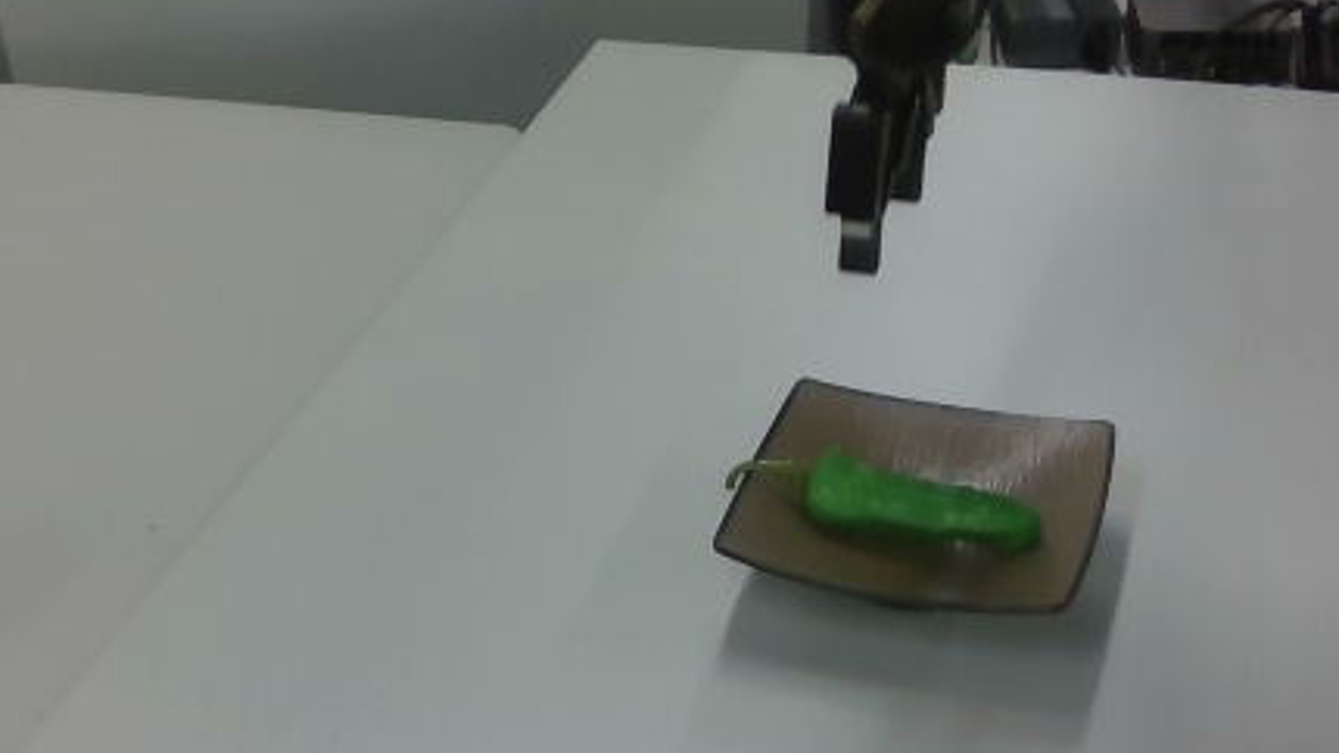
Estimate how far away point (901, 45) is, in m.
0.979
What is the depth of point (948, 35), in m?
0.982
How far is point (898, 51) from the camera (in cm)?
98.1
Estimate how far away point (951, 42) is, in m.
0.986
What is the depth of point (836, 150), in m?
0.991
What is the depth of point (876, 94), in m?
1.000
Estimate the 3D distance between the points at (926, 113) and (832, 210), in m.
0.102
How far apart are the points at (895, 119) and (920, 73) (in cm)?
4.7
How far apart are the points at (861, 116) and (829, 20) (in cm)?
6.3
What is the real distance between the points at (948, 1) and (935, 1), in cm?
0.8
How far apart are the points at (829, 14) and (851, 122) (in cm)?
6.6
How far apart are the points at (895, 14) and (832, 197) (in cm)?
9.7
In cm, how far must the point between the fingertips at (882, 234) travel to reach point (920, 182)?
4.7
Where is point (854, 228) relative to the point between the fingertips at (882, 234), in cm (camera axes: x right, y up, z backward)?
-2.7, -0.6, 5.6
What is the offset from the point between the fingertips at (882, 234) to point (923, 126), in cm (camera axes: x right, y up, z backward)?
2.1, 6.0, 1.1
